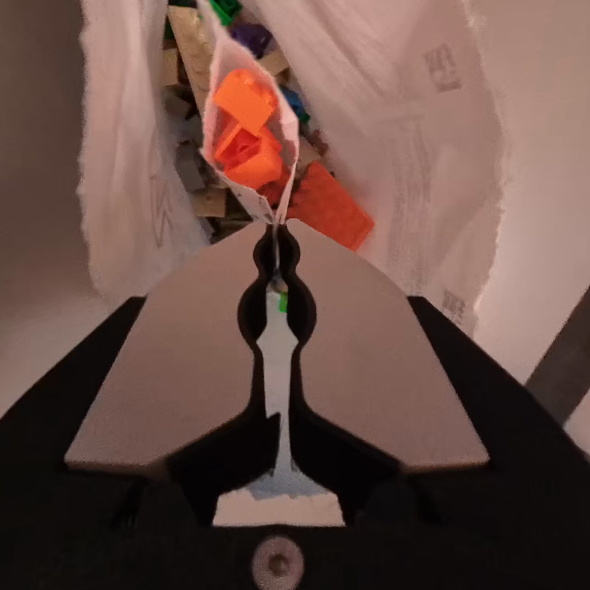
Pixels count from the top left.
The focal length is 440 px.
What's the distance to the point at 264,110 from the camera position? 4.6 inches
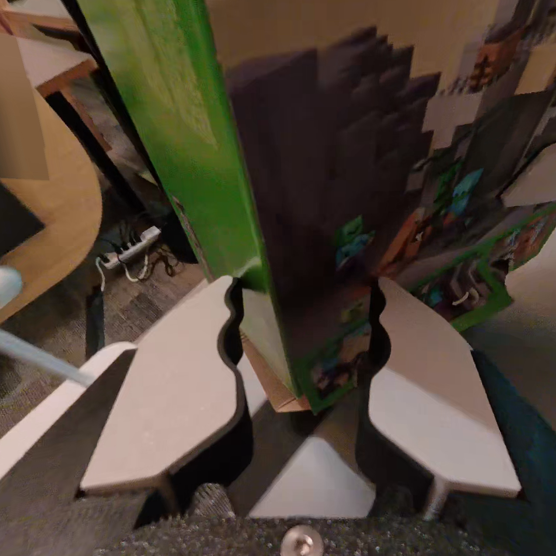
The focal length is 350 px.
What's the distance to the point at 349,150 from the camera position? 3.7 inches
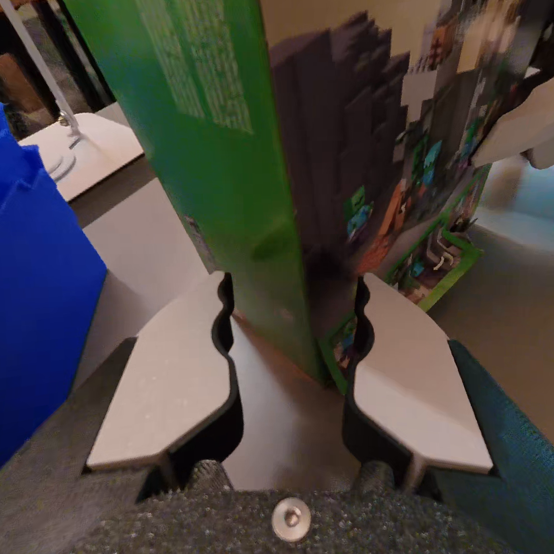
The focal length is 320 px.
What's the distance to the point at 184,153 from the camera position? 4.7 inches
